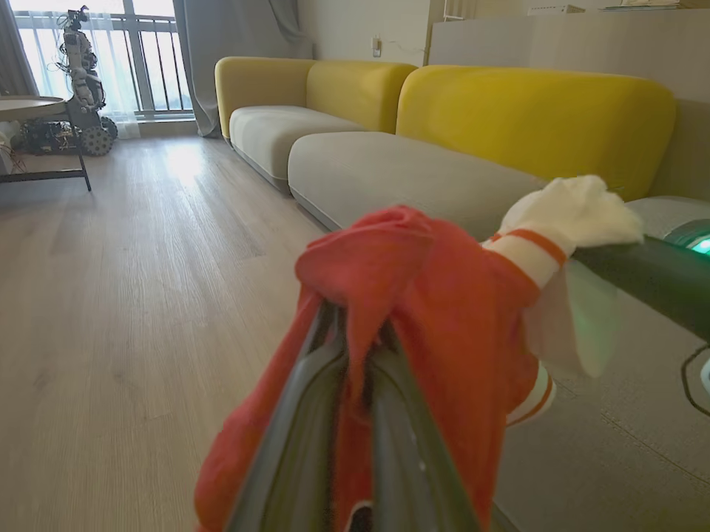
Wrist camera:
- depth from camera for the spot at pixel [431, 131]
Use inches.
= 63.3
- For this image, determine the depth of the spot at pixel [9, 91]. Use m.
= 2.525
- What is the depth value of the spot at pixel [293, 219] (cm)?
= 167.5
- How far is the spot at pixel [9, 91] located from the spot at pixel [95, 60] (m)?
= 0.683
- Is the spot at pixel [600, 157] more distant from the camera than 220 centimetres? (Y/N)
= N
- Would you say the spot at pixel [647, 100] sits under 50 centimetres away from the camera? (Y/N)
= N
